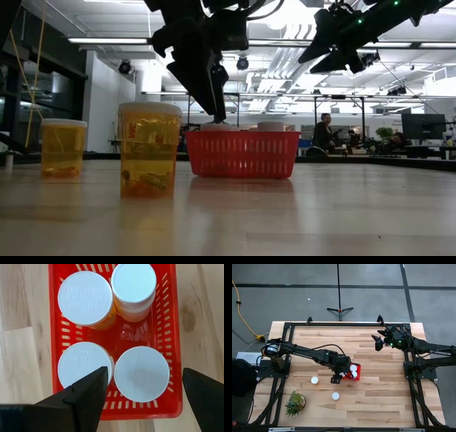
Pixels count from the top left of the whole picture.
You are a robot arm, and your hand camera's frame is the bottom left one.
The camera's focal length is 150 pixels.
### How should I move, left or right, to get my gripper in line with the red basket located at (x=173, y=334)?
Right.

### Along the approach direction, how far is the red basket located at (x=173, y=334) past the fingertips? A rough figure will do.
0.03 metres.

